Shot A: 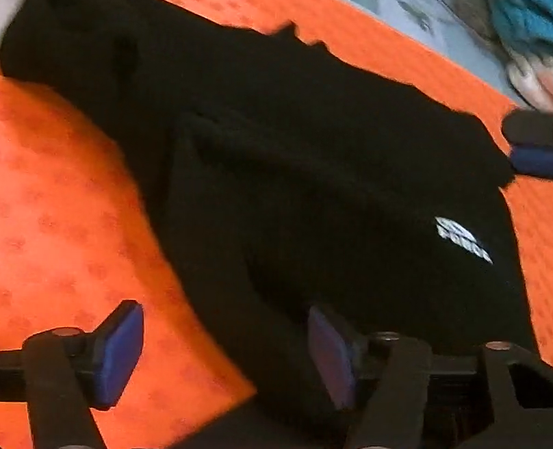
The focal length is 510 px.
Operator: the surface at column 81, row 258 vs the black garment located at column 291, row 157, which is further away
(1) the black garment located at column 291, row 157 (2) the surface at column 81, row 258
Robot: 1
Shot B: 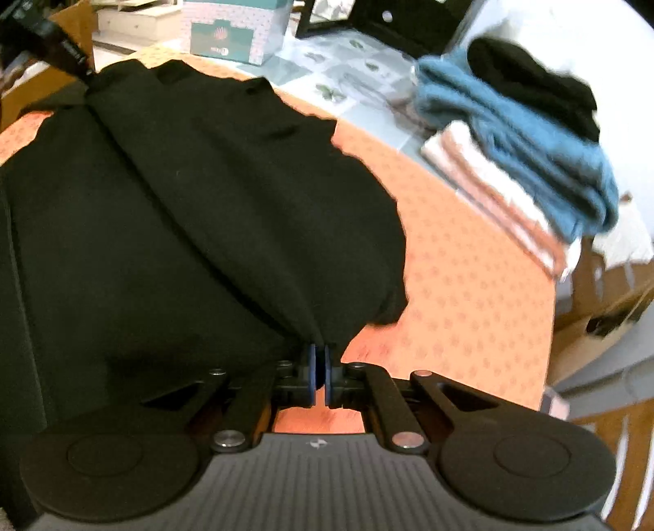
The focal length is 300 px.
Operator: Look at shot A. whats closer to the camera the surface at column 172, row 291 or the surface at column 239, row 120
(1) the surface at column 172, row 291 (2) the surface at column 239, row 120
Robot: 1
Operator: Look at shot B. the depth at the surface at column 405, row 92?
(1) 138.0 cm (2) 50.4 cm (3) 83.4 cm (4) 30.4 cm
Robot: 2
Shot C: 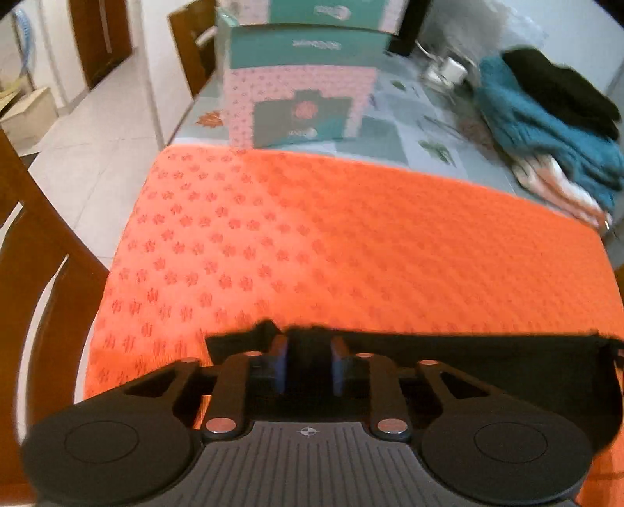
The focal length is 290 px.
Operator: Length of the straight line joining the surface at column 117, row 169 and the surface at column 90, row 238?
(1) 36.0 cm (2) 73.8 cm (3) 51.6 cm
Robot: 3
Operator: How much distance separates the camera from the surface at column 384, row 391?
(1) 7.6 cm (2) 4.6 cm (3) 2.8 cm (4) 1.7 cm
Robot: 1
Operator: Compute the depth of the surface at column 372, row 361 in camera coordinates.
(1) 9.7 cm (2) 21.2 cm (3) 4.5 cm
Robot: 1
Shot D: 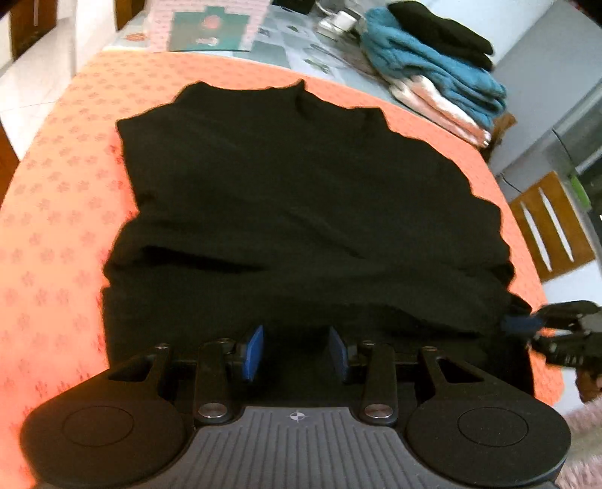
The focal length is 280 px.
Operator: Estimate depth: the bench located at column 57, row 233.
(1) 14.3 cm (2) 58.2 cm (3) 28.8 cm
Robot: 1
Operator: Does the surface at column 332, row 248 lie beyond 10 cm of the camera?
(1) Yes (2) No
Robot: 1
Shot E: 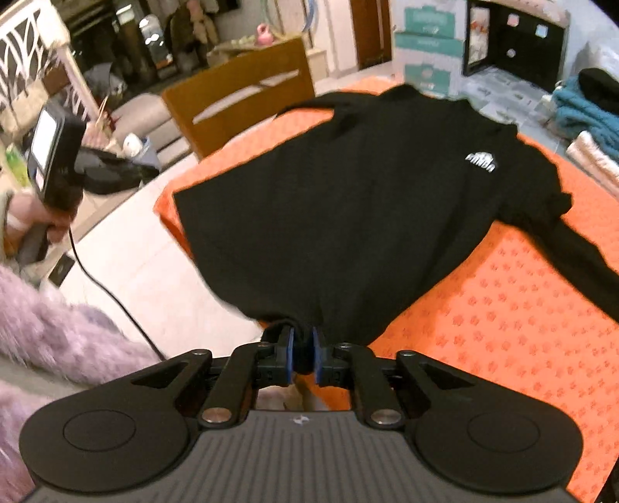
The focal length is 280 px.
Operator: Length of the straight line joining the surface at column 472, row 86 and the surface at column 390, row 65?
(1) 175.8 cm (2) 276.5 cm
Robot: 2
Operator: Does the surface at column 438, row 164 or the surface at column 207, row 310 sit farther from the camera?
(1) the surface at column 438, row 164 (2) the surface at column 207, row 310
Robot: 2
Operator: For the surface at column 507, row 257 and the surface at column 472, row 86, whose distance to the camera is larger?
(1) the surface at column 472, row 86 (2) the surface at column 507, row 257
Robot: 1
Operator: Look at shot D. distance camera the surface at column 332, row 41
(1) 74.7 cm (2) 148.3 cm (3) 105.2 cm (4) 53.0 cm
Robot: 4
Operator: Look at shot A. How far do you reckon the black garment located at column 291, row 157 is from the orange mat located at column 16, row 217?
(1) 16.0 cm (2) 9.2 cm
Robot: 1
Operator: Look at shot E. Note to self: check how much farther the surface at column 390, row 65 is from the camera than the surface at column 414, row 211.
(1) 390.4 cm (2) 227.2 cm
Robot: 2
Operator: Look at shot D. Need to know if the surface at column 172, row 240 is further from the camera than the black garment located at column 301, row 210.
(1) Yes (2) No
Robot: 2
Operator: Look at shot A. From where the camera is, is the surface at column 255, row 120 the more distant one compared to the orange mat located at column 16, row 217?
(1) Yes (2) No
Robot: 1
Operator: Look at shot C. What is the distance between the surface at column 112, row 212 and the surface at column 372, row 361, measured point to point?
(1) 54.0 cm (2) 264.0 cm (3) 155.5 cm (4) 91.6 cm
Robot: 3
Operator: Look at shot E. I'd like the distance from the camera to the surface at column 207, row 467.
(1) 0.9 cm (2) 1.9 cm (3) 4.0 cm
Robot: 3
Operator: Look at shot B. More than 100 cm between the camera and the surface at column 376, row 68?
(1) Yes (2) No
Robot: 2
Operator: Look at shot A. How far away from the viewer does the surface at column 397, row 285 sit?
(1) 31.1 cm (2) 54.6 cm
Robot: 1
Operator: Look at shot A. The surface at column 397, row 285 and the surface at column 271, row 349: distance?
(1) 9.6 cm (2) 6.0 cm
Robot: 1
